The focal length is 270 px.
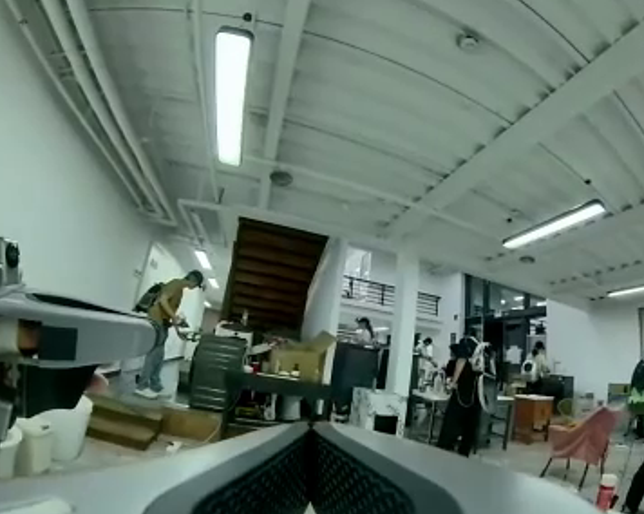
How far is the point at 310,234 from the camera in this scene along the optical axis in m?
3.855

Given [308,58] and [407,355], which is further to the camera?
[407,355]

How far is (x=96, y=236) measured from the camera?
2.295 metres

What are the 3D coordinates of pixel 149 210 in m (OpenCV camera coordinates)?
(-2.157, -0.625, 3.128)

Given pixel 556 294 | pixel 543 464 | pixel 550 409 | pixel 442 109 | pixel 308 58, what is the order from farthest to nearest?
pixel 556 294
pixel 550 409
pixel 543 464
pixel 442 109
pixel 308 58

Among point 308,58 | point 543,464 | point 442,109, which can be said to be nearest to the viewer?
point 308,58

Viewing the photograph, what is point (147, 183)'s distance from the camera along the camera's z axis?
258.5 centimetres

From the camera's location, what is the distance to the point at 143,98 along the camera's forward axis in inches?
73.76

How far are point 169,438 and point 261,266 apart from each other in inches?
99.20

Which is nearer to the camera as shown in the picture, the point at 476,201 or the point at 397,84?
the point at 397,84

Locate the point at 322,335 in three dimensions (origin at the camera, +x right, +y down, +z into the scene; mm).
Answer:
(11, 926, 3133)

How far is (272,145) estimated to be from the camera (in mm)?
2145

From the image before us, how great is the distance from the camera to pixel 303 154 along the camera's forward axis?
8.114 ft

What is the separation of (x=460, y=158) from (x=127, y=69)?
8.809 ft

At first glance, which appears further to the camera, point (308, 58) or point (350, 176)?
point (350, 176)

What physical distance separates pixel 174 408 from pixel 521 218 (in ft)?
13.916

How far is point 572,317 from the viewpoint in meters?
4.175

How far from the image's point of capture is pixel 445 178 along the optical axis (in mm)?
2430

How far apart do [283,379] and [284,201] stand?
80.53 inches

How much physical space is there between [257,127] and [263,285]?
8.154ft

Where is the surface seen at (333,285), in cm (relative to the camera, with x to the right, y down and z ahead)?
(14.6, 34.6, 338.3)

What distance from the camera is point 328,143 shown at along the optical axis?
2.303 metres

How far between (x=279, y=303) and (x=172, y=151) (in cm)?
259.8
